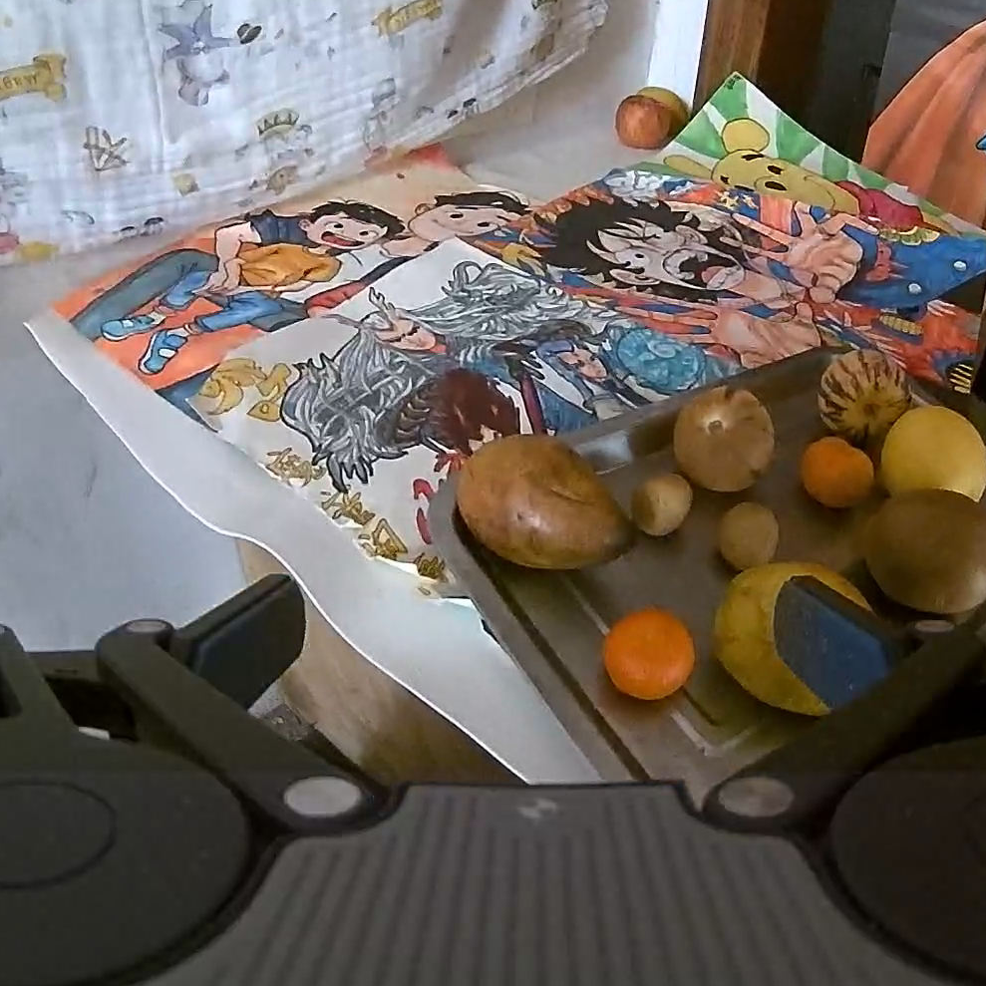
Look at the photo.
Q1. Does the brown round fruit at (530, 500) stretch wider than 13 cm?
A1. no

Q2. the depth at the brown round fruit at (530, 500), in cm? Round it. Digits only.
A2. 28

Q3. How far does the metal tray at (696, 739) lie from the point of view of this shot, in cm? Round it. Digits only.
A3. 24

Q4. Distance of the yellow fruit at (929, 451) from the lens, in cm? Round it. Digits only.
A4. 32

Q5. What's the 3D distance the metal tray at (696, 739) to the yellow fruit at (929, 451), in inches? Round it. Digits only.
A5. 7

